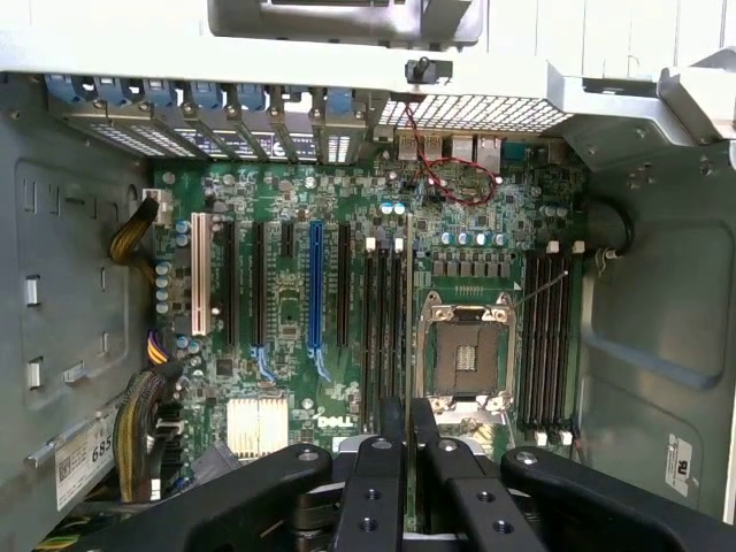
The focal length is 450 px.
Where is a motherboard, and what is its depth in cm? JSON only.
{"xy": [323, 292], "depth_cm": 33.7}
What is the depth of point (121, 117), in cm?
21.4
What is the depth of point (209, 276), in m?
0.327
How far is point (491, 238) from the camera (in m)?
0.345
